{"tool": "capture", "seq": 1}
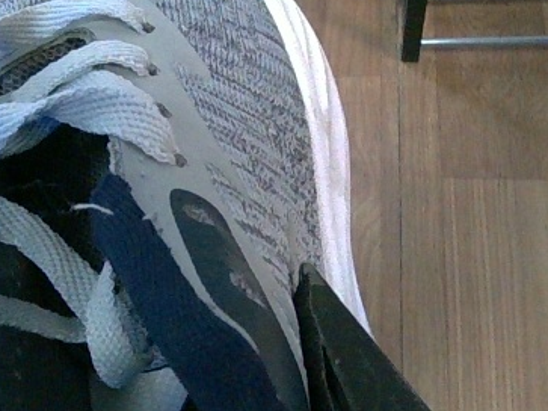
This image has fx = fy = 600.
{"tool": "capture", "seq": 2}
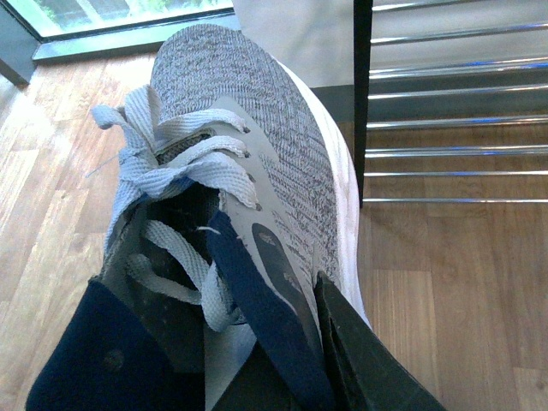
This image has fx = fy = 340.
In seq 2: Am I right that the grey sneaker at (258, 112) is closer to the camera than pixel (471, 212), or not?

yes

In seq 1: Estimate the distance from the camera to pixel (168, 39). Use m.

It's 0.108 metres away.

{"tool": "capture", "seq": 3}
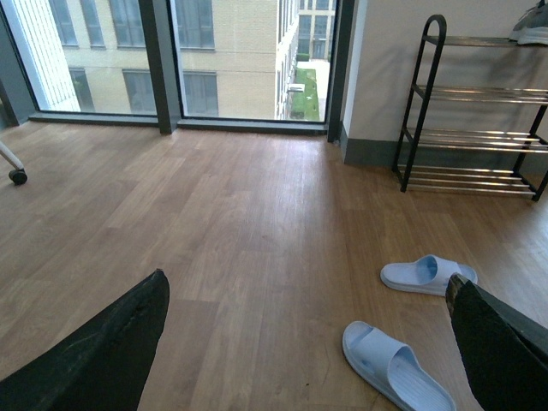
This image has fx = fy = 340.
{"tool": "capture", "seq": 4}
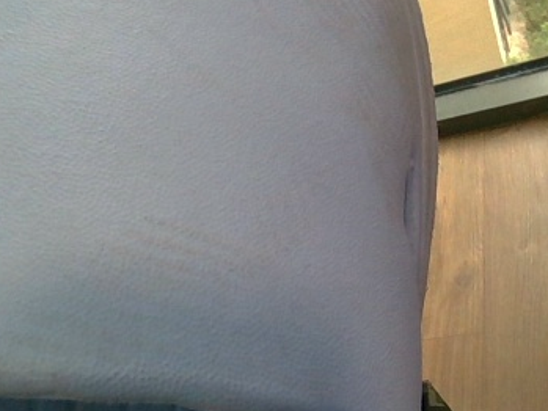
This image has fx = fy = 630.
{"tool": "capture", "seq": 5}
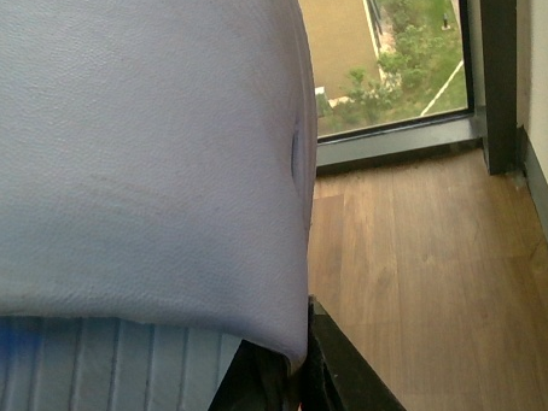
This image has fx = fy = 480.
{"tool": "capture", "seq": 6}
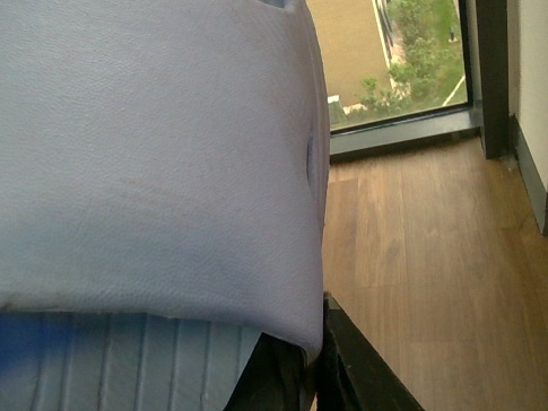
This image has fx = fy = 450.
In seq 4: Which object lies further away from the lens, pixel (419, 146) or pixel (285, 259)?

The more distant is pixel (419, 146).

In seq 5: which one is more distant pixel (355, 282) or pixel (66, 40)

Pixel (355, 282) is the more distant one.

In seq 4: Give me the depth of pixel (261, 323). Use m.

0.071 metres from the camera.

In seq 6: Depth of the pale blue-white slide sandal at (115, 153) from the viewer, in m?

Roughly 0.078 metres from the viewpoint.

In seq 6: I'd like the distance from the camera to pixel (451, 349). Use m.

Somewhere near 0.722 metres.

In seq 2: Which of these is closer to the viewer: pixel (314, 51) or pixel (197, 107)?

It's pixel (197, 107).

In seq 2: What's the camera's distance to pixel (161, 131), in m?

It's 0.100 metres away.

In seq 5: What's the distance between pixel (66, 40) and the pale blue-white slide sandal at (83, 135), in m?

approx 0.018 metres

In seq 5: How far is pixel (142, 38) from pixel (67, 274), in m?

0.040 metres or so.

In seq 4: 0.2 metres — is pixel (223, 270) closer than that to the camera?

yes

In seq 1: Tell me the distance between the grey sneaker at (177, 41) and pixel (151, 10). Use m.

That's roughly 0.011 metres.

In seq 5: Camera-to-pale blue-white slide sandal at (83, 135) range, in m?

0.071 metres or so.

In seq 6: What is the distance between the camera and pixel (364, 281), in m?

Depth: 0.882 metres.

